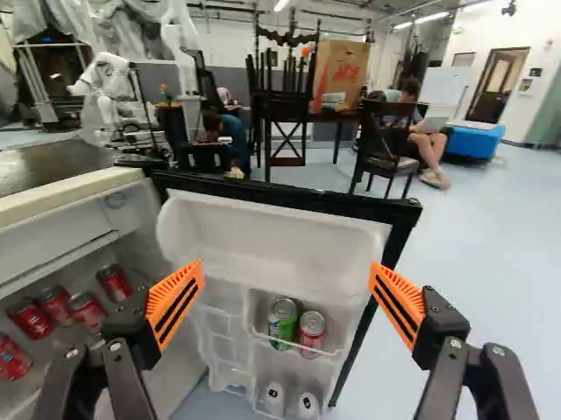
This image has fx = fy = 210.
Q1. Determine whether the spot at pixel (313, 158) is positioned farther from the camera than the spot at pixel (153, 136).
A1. yes

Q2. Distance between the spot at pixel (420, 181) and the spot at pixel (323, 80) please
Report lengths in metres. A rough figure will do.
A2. 1.7 m

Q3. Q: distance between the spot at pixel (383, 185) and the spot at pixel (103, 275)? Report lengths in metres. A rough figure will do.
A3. 2.6 m

